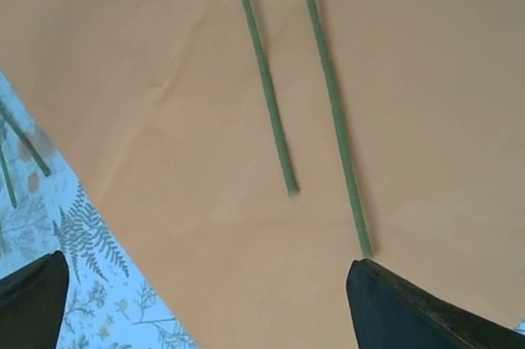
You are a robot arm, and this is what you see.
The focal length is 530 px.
If the photo were rotated a quarter turn clockwise, would the paper at pixel column 477, row 3 end up nearer the bottom or top?
bottom
After spinning the image half a turn, is the paper at pixel column 477, row 3 on the right-hand side?
no
